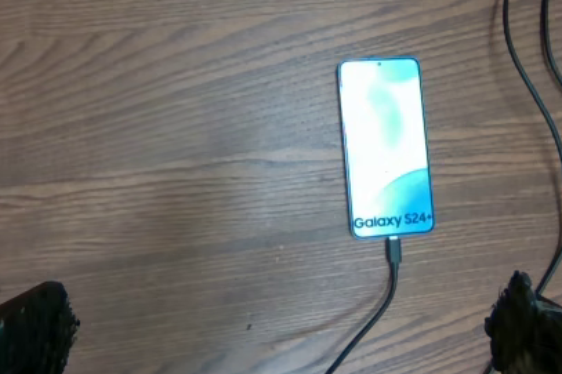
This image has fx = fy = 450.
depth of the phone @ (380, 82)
Looks like 0.401 metres.
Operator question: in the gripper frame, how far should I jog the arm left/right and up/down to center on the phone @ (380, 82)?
The gripper should go 0.080 metres right and 0.050 metres down.
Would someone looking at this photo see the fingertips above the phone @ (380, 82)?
No.
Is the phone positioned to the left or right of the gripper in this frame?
Right, as far as I can tell.
